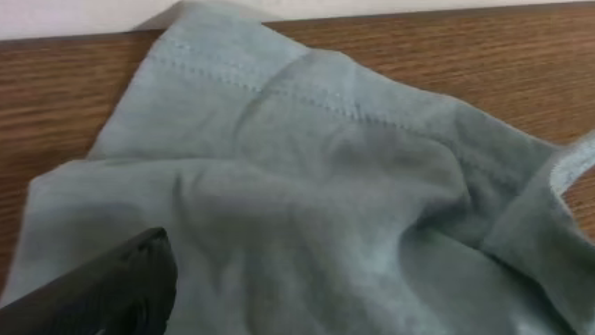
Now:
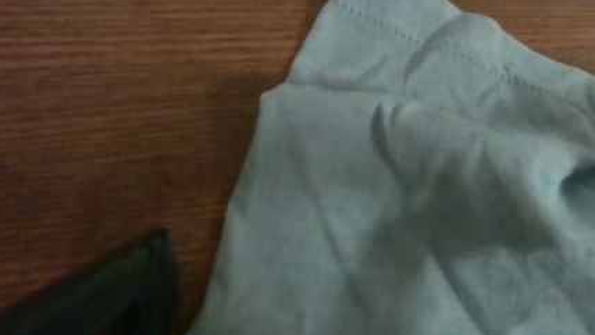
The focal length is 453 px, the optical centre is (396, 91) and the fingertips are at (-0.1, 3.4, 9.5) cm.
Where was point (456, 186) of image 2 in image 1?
[265, 258]
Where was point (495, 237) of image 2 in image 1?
[311, 311]
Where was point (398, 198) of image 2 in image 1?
[207, 275]
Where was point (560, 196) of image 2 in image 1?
[397, 252]
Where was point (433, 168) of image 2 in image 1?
[237, 240]
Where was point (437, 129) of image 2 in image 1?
[239, 196]
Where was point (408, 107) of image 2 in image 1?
[214, 172]
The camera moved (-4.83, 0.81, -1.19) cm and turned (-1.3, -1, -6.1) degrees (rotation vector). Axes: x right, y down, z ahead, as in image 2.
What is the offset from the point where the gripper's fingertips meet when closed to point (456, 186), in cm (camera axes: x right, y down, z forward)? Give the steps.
In image 1: (265, 258)
Lens distortion: small
Corrected for the turn = (265, 258) rotated by (1.3, 1, 6.1) degrees = (258, 231)
Disparity in x = 258 - 456 = -198 px
Pixels from centre = 258 - 396 = -138 px
Depth = (focal length * move right - pixels from centre * move ahead) / disparity = (453 * (-4.83) - (-138) * (-1.19)) / (-198) = (-2187.99 - 164.22) / (-198) = -2352.21 / (-198) = 11.9 cm
Right of the camera = (x - centre x) * depth / focal length = (456 - 396) * 11.9 / 453 = 1.6 cm
Down from the camera = (y - centre y) * depth / focal length = (186 - 91) * 11.9 / 453 = 2.5 cm
Offset = (right, down, depth) - fingertips = (1.6, 2.5, 11.9) - (-0.1, 3.4, 9.5) = (1.7, -0.9, 2.4) cm
Between the fingers? no
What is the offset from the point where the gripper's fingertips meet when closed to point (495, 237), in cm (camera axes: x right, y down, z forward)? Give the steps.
In image 1: (311, 311)
Lens distortion: small
Corrected for the turn = (311, 311) rotated by (1.3, 1, 6.1) degrees = (298, 288)
Disparity in x = 298 - 495 = -197 px
Pixels from centre = 298 - 396 = -98 px
Depth = (focal length * move right - pixels from centre * move ahead) / disparity = (453 * (-4.83) - (-98) * (-1.19)) / (-197) = (-2187.99 - 116.62) / (-197) = -2304.61 / (-197) = 11.7 cm
Right of the camera = (x - centre x) * depth / focal length = (495 - 396) * 11.7 / 453 = 2.6 cm
Down from the camera = (y - centre y) * depth / focal length = (237 - 91) * 11.7 / 453 = 3.8 cm
Offset = (right, down, depth) - fingertips = (2.6, 3.8, 11.7) - (-0.1, 3.4, 9.5) = (2.7, 0.4, 2.2) cm
Between the fingers? no
